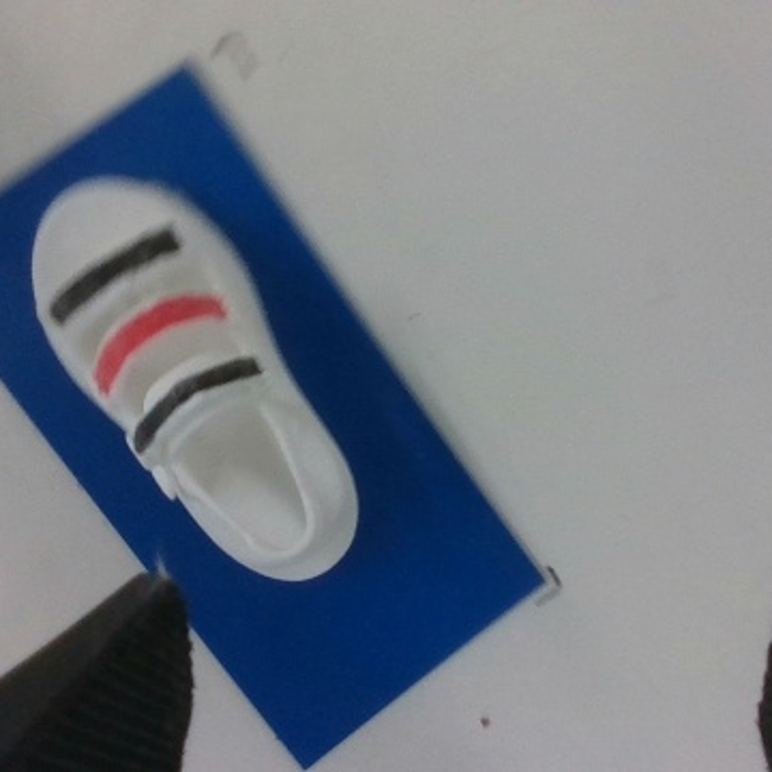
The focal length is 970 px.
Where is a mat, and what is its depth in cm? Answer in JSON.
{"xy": [408, 535], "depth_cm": 30.7}
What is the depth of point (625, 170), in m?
0.314
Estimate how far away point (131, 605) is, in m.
0.105
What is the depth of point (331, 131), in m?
0.303
